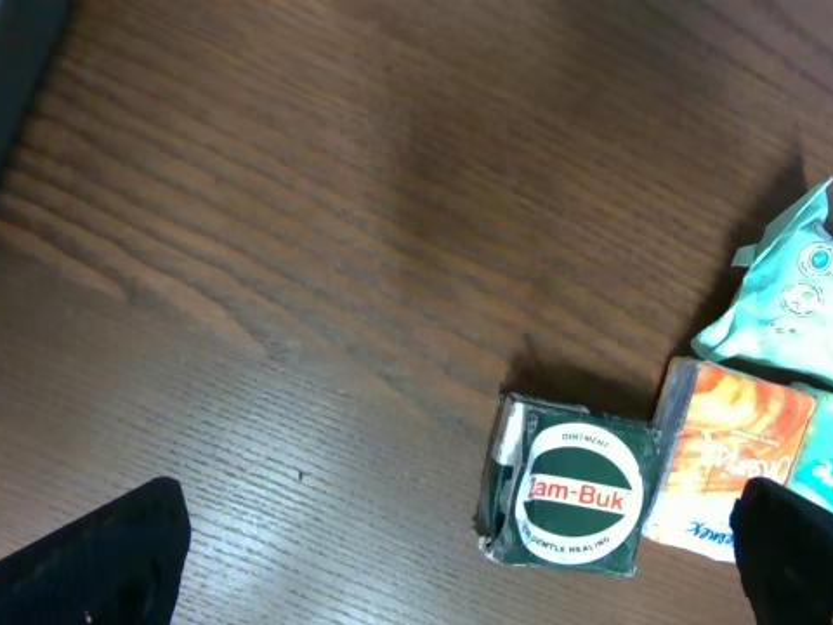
1. Sliding the camera sideways to centre the green Zam-Buk box at 573,476, which way should it move, left or right?
Right.
2. Because of the green Zam-Buk box at 573,476, which side of the frame is the safe lane, right or left?
Left.
3. If I flick the pale green wipes packet at 819,322 sideways toward whichever left-or-right border of the image is closest, does it go left or right?
Right.
